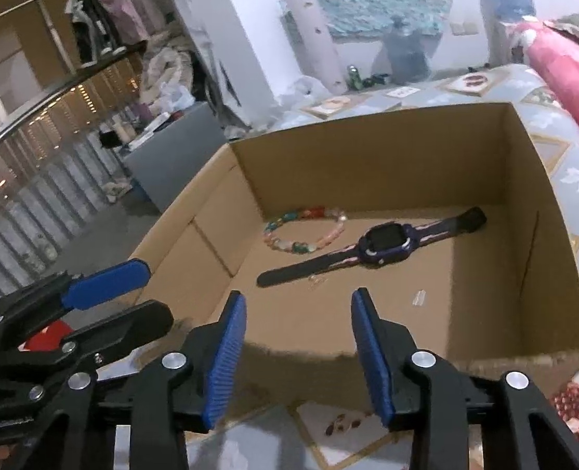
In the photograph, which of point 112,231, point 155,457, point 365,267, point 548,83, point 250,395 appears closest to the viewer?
point 155,457

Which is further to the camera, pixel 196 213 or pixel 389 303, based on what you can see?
pixel 196 213

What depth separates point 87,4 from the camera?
1.48 m

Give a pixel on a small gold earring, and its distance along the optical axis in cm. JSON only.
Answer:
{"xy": [315, 279], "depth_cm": 30.4}

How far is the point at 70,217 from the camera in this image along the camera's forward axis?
2064 millimetres

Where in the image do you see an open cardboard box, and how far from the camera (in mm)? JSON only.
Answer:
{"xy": [527, 201], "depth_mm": 175}

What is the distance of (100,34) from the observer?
1.63 metres

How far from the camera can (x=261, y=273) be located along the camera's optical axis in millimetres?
339

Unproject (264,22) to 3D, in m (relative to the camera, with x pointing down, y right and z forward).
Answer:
(-1.353, -0.173, 1.709)

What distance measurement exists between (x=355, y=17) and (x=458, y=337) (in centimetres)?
218.3

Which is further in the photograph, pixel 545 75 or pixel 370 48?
pixel 370 48

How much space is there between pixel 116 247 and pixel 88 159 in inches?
41.56

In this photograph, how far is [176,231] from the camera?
0.935 ft

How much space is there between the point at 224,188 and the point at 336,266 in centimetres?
14.7

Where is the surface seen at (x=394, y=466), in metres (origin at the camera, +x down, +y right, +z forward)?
(0.150, 0.065, 0.158)

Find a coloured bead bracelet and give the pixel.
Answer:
[305,230]

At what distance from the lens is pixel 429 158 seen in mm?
268

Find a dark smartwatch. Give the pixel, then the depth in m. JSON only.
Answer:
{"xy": [383, 243], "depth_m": 0.283}

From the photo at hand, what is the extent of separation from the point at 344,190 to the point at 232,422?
252 mm

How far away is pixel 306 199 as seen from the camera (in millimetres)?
365

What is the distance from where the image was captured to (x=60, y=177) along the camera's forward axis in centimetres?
196.3

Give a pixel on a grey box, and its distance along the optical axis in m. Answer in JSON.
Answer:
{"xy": [178, 151], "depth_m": 1.564}
